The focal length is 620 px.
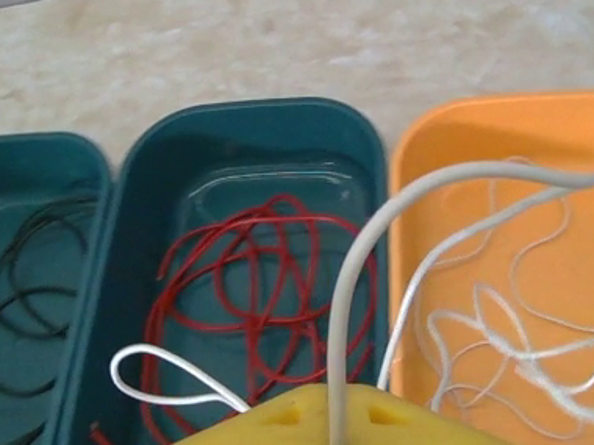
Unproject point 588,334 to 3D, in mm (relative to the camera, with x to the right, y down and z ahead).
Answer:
(165, 64, 343)

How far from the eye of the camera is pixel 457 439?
0.07 meters

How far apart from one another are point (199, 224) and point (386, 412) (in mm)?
357

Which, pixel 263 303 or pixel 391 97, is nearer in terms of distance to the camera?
pixel 263 303

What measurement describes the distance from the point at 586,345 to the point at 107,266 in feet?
0.90

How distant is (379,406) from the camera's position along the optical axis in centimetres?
8.4

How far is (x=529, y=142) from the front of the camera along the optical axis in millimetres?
375

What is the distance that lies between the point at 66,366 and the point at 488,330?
0.23 meters

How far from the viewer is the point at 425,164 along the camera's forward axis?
14.93 inches

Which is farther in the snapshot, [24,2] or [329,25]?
[24,2]

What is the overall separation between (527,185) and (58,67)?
396mm

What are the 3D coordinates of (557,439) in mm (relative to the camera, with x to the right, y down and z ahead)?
(138, 115, 325)

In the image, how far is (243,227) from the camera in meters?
0.42

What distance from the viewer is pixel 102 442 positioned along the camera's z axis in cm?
33.6

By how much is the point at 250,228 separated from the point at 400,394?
0.529 feet

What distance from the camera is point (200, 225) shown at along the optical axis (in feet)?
1.41

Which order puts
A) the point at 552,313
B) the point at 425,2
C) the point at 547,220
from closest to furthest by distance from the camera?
the point at 552,313 < the point at 547,220 < the point at 425,2

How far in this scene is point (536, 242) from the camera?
369 millimetres

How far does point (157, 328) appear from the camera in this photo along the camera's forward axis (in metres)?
0.40

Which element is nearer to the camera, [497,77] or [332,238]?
[332,238]

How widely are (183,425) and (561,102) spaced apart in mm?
288

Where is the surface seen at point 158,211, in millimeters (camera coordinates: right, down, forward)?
(-91, -8, 413)

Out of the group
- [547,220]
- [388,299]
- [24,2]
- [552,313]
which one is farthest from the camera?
[24,2]
